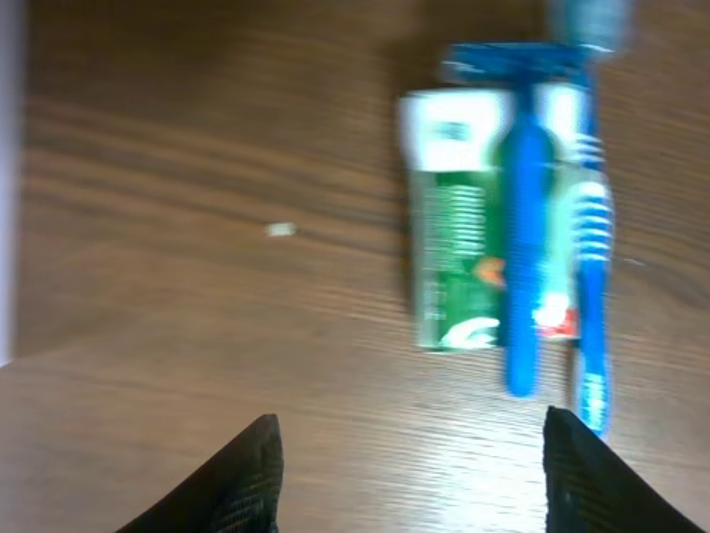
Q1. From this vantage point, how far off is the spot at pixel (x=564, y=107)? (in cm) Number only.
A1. 14.5

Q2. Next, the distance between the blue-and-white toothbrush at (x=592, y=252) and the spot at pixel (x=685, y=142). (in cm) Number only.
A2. 5.9

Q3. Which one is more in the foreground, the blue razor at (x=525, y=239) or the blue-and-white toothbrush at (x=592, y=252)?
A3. blue razor

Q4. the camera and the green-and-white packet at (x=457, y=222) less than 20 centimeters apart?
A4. Yes

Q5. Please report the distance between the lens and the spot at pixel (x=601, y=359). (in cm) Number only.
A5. 18.2

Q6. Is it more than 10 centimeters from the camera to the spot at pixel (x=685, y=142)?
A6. Yes

